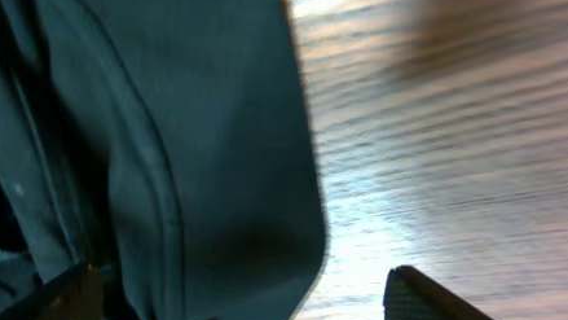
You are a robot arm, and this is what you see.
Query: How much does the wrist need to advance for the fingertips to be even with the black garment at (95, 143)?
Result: The remaining forward travel before the fingers are even with the black garment at (95, 143) is 5.6 cm.
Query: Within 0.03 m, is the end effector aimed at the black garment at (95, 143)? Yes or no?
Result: No
